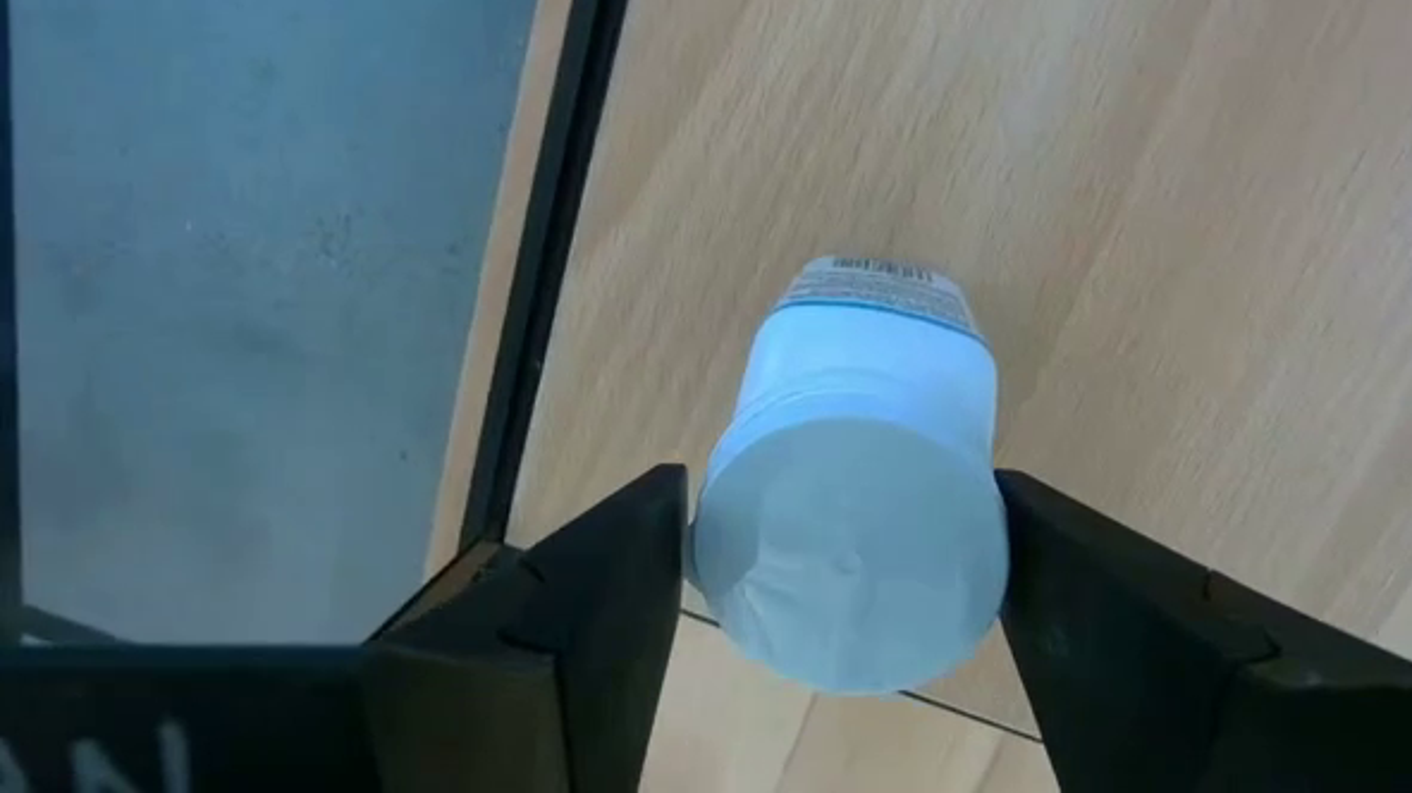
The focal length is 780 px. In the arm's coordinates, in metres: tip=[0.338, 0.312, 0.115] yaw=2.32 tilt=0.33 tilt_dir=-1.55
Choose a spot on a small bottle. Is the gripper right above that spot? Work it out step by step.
Small bottle: pixel (851, 538)
Spot straight below the gripper: (842, 505)
Gap right in the picture ≈ 0.005 m
Gap up in the picture ≈ 0.004 m
Picture right, in the arm's axes = (cos(yaw), sin(yaw)) = (cos(2.32), sin(2.32)) = (-0.681, 0.732)
Picture up, in the arm's axes = (-sin(yaw), cos(yaw)) = (-0.732, -0.681)
Move = gap right × picture right + gap up × picture up = 0.005 × (-0.681, 0.732) + 0.004 × (-0.732, -0.681) = (-0.006, 0.001) m
Goal = tip + move = (0.338, 0.312) + (-0.006, 0.001) = (0.332, 0.313) m
Length of the move = √((-0.006)² + 0.001²) = 0.006 m
Lined up (within 0.02 m)? 0.006 < 0.02, so yes
